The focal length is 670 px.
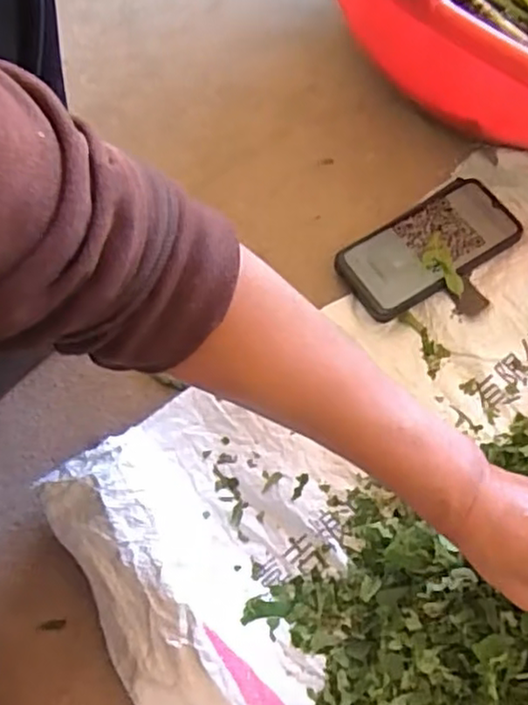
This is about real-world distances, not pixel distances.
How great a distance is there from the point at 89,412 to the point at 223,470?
128 millimetres

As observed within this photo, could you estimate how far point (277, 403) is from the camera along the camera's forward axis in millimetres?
345

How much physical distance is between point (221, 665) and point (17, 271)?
325mm

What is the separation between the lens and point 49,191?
244mm

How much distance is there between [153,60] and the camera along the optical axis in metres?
0.695

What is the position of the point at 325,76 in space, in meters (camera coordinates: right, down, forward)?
(0.062, -0.278, 0.671)

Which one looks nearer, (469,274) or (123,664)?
(123,664)

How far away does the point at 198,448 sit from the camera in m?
0.553

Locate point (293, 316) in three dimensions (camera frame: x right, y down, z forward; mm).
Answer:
(15, -18, 341)

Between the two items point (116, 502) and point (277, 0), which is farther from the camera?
point (277, 0)

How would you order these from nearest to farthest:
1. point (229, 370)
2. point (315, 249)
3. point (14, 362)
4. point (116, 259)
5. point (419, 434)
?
1. point (116, 259)
2. point (229, 370)
3. point (419, 434)
4. point (14, 362)
5. point (315, 249)

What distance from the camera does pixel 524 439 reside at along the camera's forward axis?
52.8cm

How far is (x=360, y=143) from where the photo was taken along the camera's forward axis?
64.6cm

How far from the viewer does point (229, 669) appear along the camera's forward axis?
1.510ft

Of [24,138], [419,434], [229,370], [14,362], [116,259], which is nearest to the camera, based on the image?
[24,138]

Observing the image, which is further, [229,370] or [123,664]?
[123,664]

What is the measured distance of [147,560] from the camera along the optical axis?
464mm

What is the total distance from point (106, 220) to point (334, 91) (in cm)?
47.3

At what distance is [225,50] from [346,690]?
60.2cm

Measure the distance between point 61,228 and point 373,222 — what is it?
0.410 metres

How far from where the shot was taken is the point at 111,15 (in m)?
0.722

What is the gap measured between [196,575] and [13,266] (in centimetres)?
30.9

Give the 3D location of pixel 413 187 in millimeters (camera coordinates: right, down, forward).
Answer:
(140, -154, 617)
